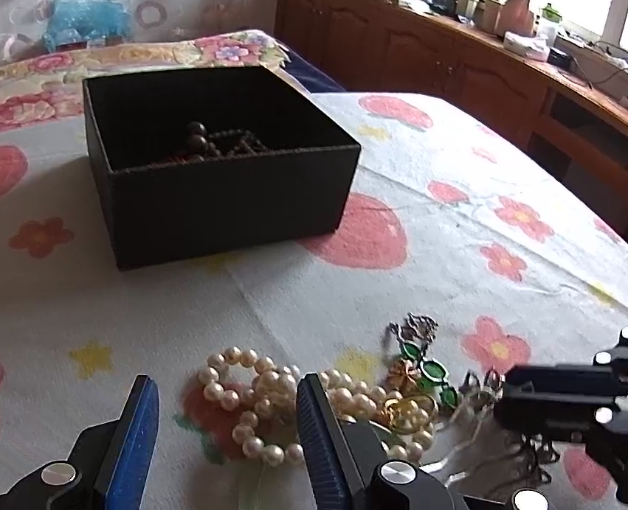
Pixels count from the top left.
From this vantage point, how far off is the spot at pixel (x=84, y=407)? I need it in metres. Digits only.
0.149
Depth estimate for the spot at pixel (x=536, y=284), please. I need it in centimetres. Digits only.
27.4
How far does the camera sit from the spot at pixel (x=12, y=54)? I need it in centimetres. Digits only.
153.6
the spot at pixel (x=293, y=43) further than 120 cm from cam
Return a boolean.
true
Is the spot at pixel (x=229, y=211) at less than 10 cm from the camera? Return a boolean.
false
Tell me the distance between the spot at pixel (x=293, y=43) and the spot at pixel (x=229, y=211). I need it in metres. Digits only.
2.192
